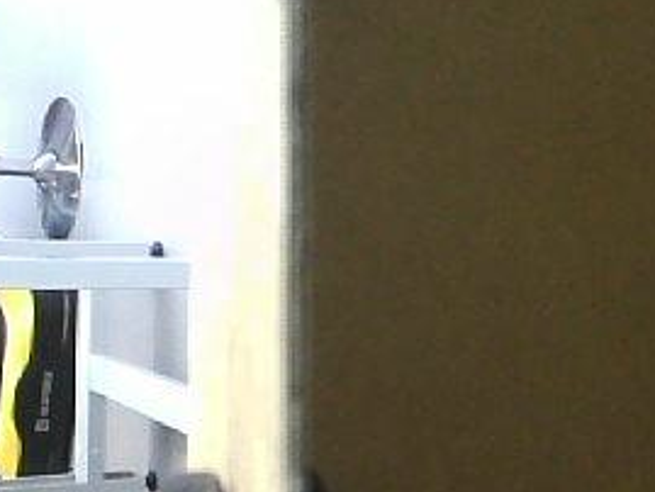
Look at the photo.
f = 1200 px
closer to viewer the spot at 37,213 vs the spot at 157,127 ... The spot at 157,127.
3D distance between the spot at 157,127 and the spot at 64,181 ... 0.67 m.
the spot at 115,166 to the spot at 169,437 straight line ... 0.79 m.
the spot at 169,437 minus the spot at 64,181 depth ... -0.73 m.
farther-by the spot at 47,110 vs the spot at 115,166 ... 0.50 m.
